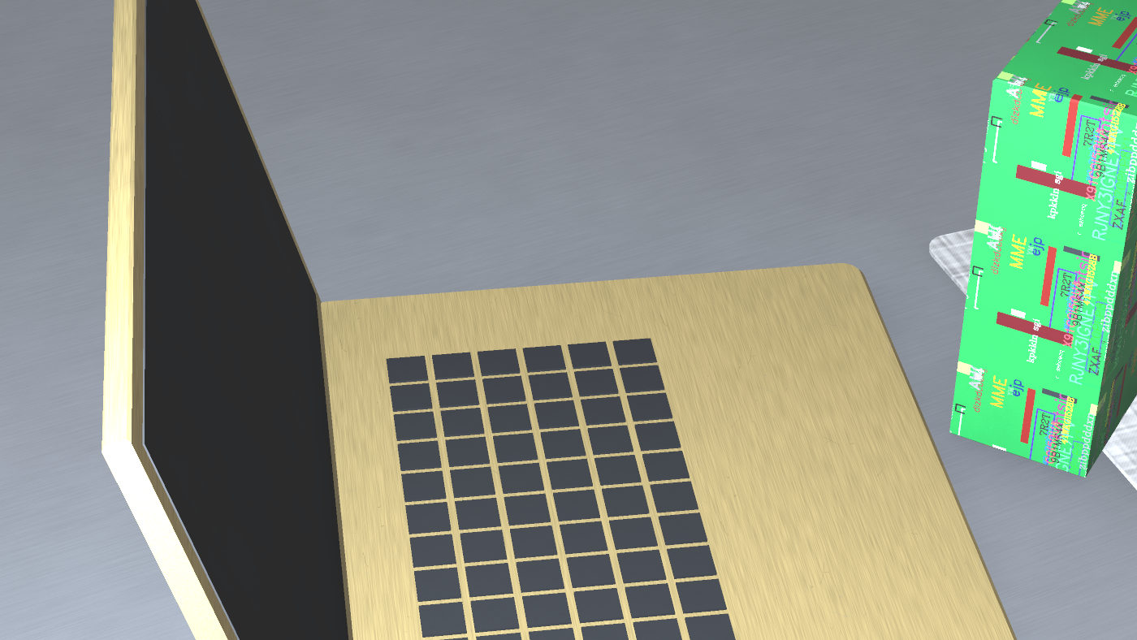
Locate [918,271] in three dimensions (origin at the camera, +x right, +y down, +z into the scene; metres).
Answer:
(0.156, -0.022, 1.081)

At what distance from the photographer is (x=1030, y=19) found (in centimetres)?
127.1

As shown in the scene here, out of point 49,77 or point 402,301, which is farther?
point 49,77

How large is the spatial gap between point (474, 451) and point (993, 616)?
8.38 inches

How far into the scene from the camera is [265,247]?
3.058 ft

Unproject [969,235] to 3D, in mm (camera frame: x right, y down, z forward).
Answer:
(182, -39, 1101)

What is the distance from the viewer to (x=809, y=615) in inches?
34.66

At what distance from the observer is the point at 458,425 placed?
0.968 metres

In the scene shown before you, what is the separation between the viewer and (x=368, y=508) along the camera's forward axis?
0.927 m

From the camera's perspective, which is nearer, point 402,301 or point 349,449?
point 349,449

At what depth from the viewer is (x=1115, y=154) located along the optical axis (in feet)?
2.878

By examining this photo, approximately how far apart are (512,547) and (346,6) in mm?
457

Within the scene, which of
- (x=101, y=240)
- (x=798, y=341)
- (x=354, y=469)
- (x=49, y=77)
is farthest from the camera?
(x=49, y=77)

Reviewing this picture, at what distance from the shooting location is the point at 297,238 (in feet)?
3.608

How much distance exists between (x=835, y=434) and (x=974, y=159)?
244 millimetres

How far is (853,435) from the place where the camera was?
96.6 cm

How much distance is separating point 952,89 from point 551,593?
0.435 metres

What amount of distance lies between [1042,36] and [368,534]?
1.036ft

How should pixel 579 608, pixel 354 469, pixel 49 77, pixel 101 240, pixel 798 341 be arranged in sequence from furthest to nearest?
pixel 49 77 > pixel 101 240 > pixel 798 341 > pixel 354 469 > pixel 579 608

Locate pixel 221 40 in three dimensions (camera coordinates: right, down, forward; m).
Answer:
(-0.179, -0.144, 1.248)

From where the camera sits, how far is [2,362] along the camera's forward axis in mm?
1022

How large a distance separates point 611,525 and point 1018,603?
6.09 inches
